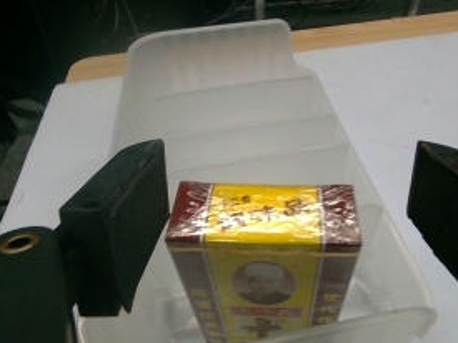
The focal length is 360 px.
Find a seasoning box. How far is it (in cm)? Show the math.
Location: (263, 238)
Edge pixels: (175, 261), (353, 265)
Size in pixels = sqrt((353 - 175)**2 + (265 - 261)**2) = 178 px
True size ~ 5.5 cm
Distance = focal length * true size / size in pixels = 360 * 5.5 / 178 = 11.1 cm
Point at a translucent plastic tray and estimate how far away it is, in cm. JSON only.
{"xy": [222, 97], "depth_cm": 27.8}
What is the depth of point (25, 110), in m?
1.298
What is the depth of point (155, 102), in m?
0.271
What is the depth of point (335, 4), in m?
2.018
